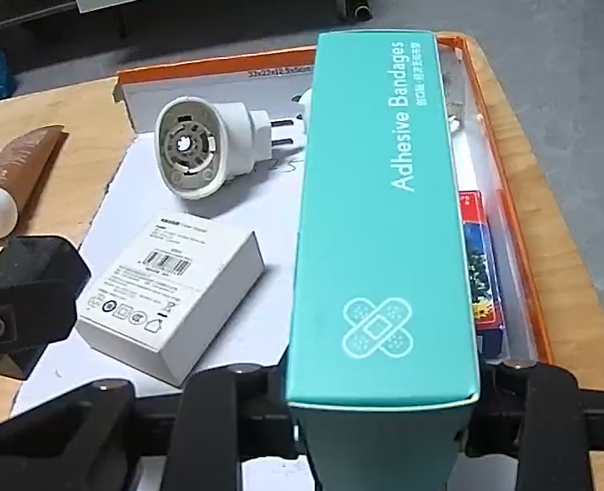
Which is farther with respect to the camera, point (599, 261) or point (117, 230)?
point (599, 261)

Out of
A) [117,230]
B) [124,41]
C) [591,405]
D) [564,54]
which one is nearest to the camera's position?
[591,405]

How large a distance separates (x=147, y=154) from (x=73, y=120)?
0.112 metres

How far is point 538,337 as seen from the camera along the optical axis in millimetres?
193

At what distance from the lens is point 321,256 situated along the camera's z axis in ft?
0.321

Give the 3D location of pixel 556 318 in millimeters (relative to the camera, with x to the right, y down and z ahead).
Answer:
(110, 33, 251)

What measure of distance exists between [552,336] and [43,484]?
22.6cm

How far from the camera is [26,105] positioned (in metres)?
0.509

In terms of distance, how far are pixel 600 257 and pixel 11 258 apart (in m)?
0.786

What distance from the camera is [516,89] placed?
3.689 feet

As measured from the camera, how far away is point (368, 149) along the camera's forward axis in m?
0.112

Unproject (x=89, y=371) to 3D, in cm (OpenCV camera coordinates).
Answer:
(-10.0, 5.9, 27.2)

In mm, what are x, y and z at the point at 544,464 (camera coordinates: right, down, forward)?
(28, 27, 67)

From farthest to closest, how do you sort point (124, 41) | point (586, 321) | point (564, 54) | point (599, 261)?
point (124, 41)
point (564, 54)
point (599, 261)
point (586, 321)

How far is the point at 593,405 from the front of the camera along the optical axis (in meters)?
0.085

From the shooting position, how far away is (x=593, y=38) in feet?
4.076

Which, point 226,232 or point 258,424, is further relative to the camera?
point 226,232

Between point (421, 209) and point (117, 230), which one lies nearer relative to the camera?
point (421, 209)

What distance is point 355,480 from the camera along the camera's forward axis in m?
0.108

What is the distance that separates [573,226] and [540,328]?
721 millimetres

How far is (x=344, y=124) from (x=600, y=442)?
7.4 centimetres

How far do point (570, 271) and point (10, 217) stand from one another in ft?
1.046

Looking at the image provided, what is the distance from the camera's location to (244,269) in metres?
0.283
